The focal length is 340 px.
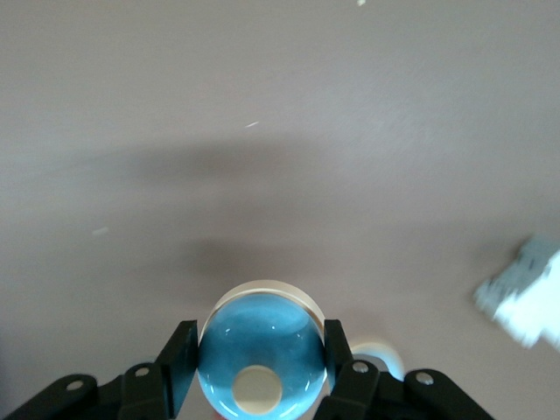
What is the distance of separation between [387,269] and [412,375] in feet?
0.668

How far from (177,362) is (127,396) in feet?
0.093

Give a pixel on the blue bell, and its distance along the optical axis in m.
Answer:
(261,357), 0.136 m

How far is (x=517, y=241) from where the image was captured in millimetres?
295

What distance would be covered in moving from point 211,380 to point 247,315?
0.031 metres

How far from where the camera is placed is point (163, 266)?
31.1 centimetres

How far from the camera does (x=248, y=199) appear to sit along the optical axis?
0.974 feet

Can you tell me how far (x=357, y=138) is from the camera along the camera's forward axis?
28.4cm

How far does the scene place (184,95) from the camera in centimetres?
28.2

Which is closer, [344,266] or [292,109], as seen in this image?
[292,109]

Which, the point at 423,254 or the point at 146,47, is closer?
the point at 146,47

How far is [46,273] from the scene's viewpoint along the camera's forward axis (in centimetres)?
31.6

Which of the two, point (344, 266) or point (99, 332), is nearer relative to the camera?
point (344, 266)

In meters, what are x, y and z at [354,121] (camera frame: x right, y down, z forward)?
(0.061, -0.075, 0.281)

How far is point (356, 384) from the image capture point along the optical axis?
0.340 ft

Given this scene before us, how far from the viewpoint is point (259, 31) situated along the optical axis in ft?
0.889

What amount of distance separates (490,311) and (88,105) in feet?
1.252

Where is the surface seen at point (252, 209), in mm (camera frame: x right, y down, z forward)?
(-26, -2, 298)
